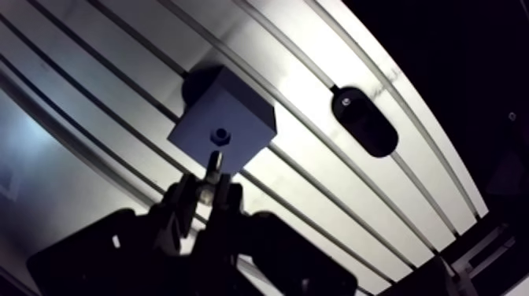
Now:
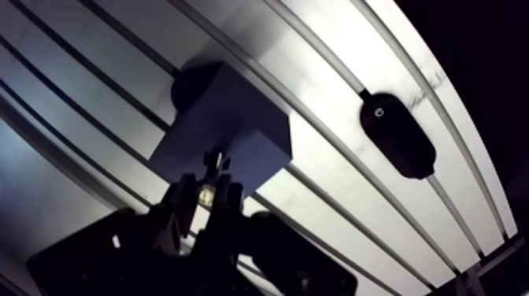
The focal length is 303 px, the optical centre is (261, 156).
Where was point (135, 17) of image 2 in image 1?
[152, 30]
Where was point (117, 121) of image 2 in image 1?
[135, 115]
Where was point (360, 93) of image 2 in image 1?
[331, 88]
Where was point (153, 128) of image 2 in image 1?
[165, 121]
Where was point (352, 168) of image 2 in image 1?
[328, 150]
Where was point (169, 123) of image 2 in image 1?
[179, 116]
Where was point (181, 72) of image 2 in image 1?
[189, 73]
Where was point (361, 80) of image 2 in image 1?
[331, 78]
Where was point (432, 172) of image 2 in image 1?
[395, 150]
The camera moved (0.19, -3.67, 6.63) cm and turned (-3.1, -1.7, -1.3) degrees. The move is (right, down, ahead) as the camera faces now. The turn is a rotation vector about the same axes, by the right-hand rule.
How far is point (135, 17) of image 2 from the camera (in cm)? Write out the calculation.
In image 1: (152, 30)
Lens distortion: too large to triangulate
Depth by eye ≈ 22.0 cm
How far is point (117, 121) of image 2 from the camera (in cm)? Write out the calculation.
In image 1: (135, 115)
Lens distortion: too large to triangulate
Depth by eye ≈ 27.3 cm
